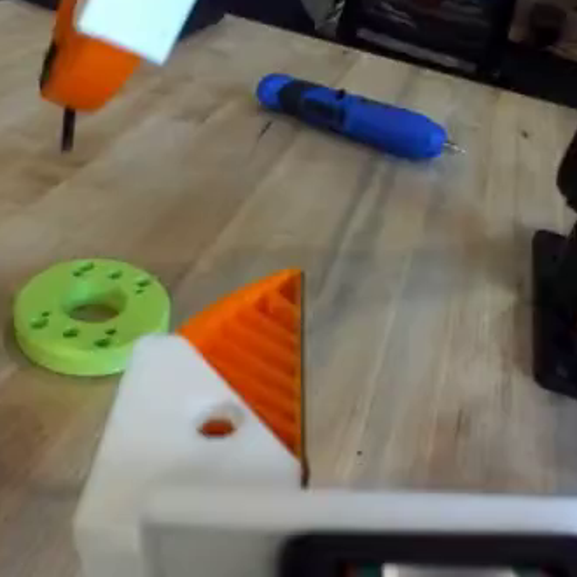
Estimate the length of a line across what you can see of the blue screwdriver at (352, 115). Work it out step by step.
Real size ≈ 21.3 cm
Endpoints: (260, 85), (449, 148)
Size in the image = sqrt((449 - 260)^2 + (148 - 85)^2) = 199 px
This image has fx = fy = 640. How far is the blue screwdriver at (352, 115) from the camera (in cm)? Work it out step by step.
Distance = focal length * real size / size in the image = 640 * 21.3 / 199 = 68.5 cm
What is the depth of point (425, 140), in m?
0.648
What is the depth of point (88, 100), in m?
0.248
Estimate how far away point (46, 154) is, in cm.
54.6
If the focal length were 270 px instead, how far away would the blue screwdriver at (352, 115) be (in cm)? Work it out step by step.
Distance = focal length * real size / size in the image = 270 * 21.3 / 199 = 28.9 cm
